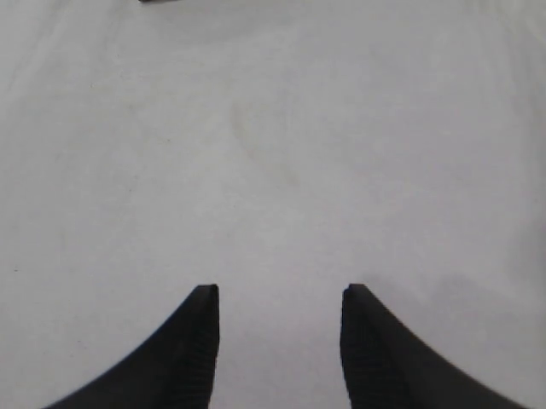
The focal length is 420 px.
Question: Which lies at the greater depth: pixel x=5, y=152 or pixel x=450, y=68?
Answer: pixel x=5, y=152

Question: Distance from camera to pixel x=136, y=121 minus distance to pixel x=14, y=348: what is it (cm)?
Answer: 7.6

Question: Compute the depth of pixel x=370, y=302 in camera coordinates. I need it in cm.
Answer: 10.2

